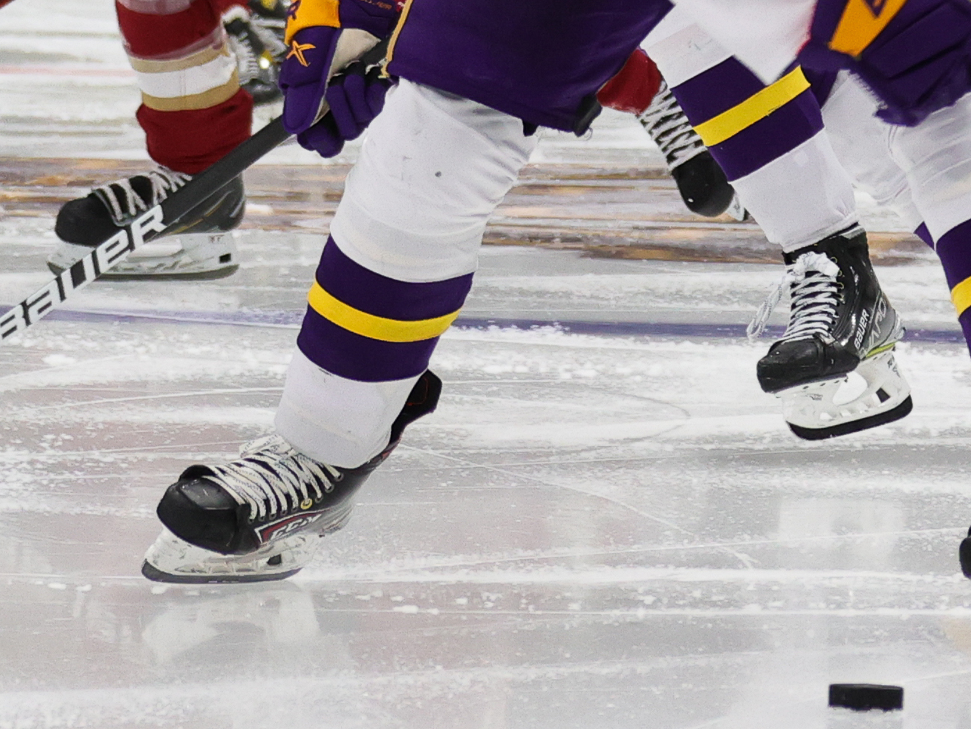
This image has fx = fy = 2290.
Report the depth value at the skate blade holder at (241, 567).
A) 5 feet
B) 9 feet
B
Report the depth value at the black ice skate at (263, 509).
A) 86 feet
B) 9 feet
C) 40 feet
D) 19 feet
B
Report the depth value at the purple hockey glove at (346, 109).
A) 9 feet
B) 4 feet
C) 6 feet
D) 3 feet
A
Report the depth value at point (400, 519).
A) 18 feet
B) 9 feet
B
Report the depth value at point (916, 487).
A) 20 feet
B) 10 feet
C) 40 feet
B
